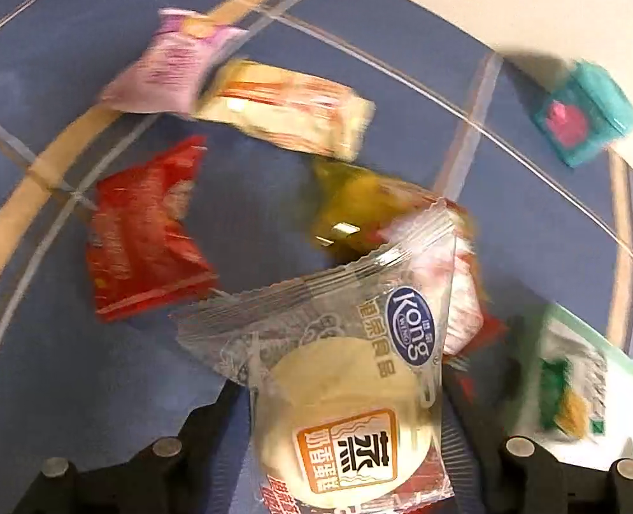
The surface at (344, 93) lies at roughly 23.1 cm from the camera.
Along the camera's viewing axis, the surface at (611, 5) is 25.4 cm out.
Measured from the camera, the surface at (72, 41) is 23.8 cm away.
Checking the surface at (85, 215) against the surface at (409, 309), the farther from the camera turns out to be the surface at (85, 215).
